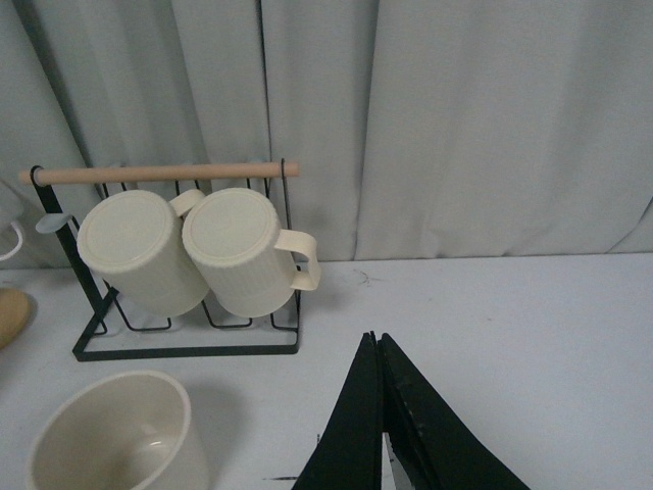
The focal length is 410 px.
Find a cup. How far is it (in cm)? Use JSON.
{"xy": [123, 434], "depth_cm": 30.2}
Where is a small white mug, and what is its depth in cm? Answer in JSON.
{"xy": [239, 247], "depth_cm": 30.1}
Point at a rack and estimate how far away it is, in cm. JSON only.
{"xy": [103, 303], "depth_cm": 44.4}
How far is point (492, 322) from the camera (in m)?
0.44
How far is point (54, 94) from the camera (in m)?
0.38
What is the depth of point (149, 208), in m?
0.32
